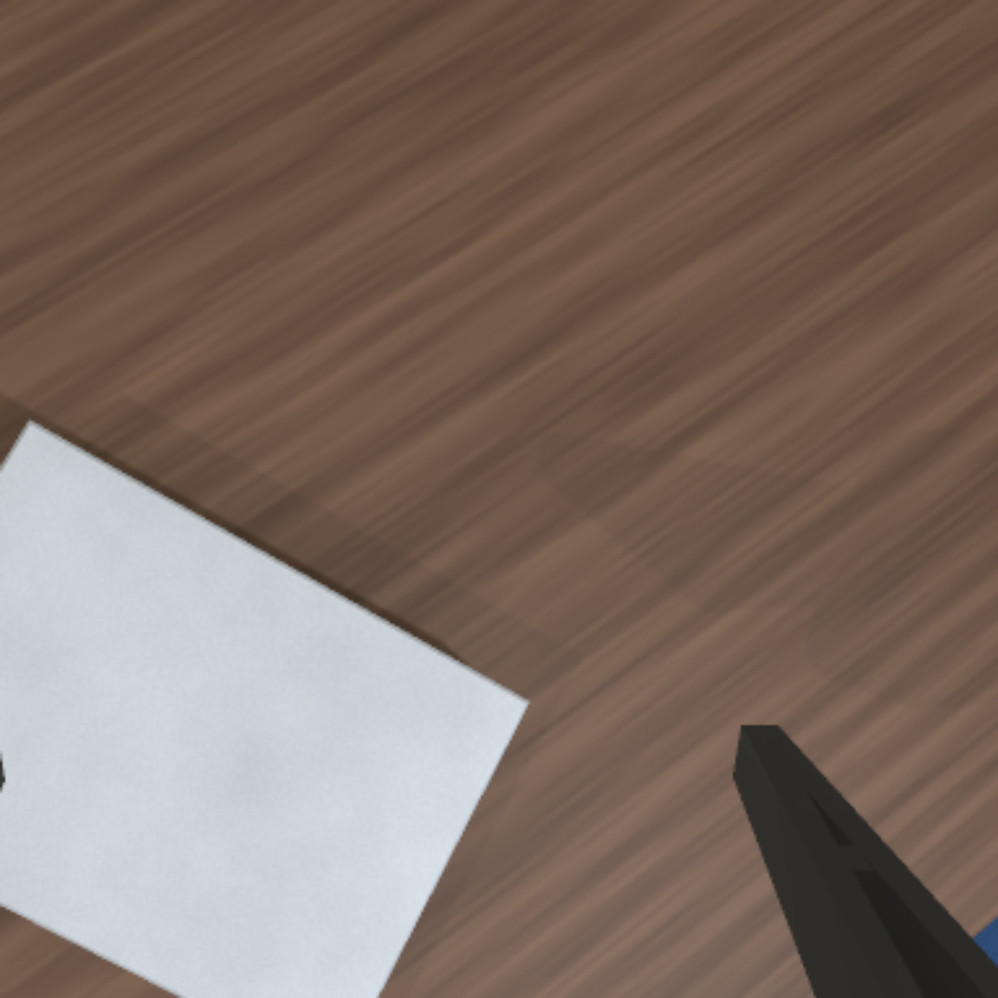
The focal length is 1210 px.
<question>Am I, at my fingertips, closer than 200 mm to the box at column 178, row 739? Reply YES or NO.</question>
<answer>YES</answer>
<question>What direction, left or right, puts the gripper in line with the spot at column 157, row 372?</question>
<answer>left</answer>
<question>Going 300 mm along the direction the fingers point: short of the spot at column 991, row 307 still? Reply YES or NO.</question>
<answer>NO</answer>
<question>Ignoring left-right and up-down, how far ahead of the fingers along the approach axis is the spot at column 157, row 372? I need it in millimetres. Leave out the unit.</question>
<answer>147</answer>
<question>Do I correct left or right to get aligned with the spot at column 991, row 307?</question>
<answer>right</answer>
